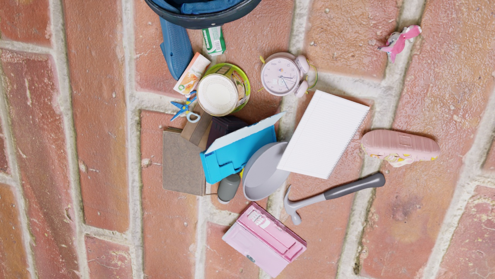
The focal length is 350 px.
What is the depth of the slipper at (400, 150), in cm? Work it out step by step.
Edges: (360, 142), (438, 156)
Physical size parallel to the image plane: about 21.1 cm
Apparent size = sqrt((438 - 360)^2 + (156 - 142)^2) = 79 px
Distance = focal length * physical size / apparent size = 350 * 21.1 / 79 = 93.5 cm
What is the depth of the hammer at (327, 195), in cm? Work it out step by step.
Edges: (287, 214), (380, 172)
Physical size parallel to the image plane: about 30.3 cm
Apparent size = sqrt((380 - 287)^2 + (214 - 172)^2) = 102 px
Distance = focal length * physical size / apparent size = 350 * 30.3 / 102 = 104.0 cm
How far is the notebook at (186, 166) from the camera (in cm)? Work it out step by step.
Edges: (180, 129), (180, 192)
Physical size parallel to the image plane: about 20.2 cm
Apparent size = 192 - 129 = 63 px
Distance = focal length * physical size / apparent size = 350 * 20.2 / 63 = 112.2 cm
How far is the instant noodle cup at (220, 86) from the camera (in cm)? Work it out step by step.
Edges: (223, 63), (223, 116)
Physical size parallel to the image plane: about 14.8 cm
Apparent size = 116 - 63 = 53 px
Distance = focal length * physical size / apparent size = 350 * 14.8 / 53 = 97.7 cm
